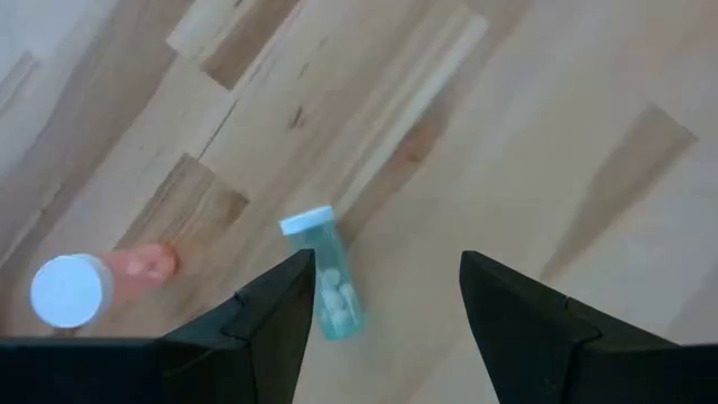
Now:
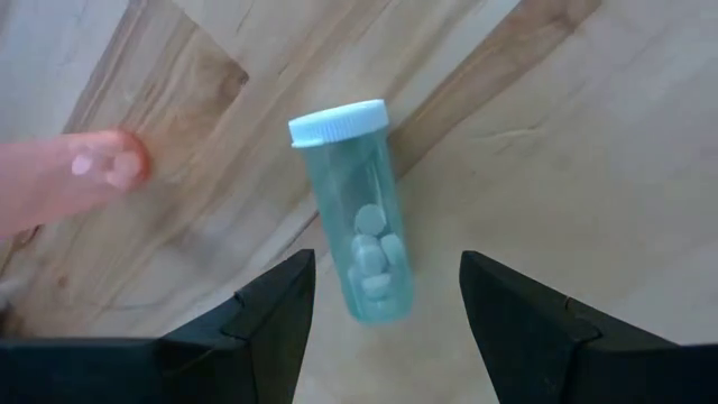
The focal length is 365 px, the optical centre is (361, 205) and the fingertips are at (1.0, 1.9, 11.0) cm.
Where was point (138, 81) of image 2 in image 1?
[174, 212]
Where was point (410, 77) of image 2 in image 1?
[343, 192]
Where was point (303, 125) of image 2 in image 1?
[288, 222]
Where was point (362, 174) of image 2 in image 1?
[324, 247]
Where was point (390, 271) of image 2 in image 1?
[347, 307]
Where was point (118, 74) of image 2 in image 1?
[160, 208]
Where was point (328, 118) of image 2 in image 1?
[301, 217]
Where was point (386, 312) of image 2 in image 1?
[348, 334]
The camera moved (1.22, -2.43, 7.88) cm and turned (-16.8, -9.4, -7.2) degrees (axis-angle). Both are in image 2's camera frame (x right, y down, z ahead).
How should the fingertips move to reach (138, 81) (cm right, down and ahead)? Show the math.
Match in image 1: (174, 212)
Lens distortion: small
Without the rotation = (174, 212) rotated by (16.8, 9.4, 7.2) degrees = (245, 86)
Disparity in x = 245 - 138 = 107 px
Pixels from centre = 245 - 361 = -116 px
Depth = (focal length · move right - pixels from centre · move ahead) / disparity = (365 · 1.22 - (-116) · 7.88) / 107 = (445.3 - (-914.08)) / 107 = 1359.38 / 107 = 12.7 cm
Right of the camera ≈ -7.9 cm
Down from the camera ≈ -4.4 cm
Offset = (right, down, depth) - fingertips = (-7.9, -4.4, 12.7) - (1.0, 1.9, 11.0) = (-8.9, -6.3, 1.7) cm
Between the fingers? no
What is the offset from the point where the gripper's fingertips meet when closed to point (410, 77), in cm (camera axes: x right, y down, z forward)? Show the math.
Match in image 1: (343, 192)
Lens distortion: small
Without the rotation = (343, 192) rotated by (16.8, 9.4, 7.2) degrees = (413, 82)
Disparity in y = 82 - 77 = 5 px, too small to triangulate
Estimated depth ≈ 10.9 cm
Right of the camera = (x - centre x) · depth / focal length = (410 - 361) · 10.9 / 365 = 1.5 cm
Down from the camera = (y - centre y) · depth / focal length = (77 - 205) · 10.9 / 365 = -3.8 cm
Offset = (right, down, depth) - fingertips = (1.5, -3.8, 10.9) - (1.0, 1.9, 11.0) = (0.5, -5.7, -0.1) cm
Between the fingers? no
